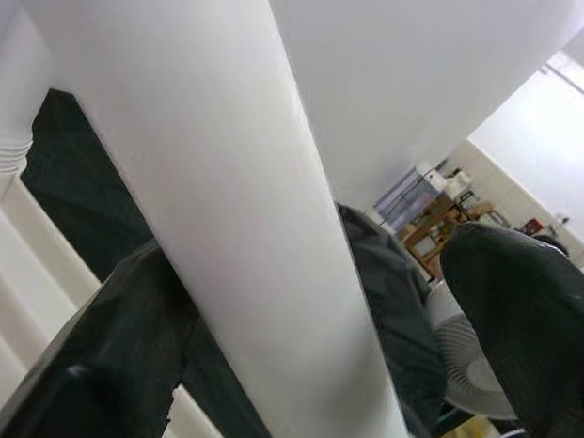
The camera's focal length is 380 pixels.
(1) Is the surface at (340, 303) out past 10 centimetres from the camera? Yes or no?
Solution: No.
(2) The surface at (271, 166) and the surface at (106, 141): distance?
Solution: The distance is about 2.8 centimetres.
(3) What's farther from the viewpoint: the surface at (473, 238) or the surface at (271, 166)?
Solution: The surface at (473, 238) lies farther out.
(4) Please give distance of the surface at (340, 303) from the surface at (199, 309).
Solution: Approximately 2.9 centimetres.
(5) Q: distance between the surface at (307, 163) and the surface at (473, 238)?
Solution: Roughly 4.3 centimetres.
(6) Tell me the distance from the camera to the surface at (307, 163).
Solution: It's 6.8 centimetres away.
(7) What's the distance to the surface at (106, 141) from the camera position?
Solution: Roughly 6.3 centimetres.
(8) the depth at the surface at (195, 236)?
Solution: It's roughly 6.5 centimetres from the lens.
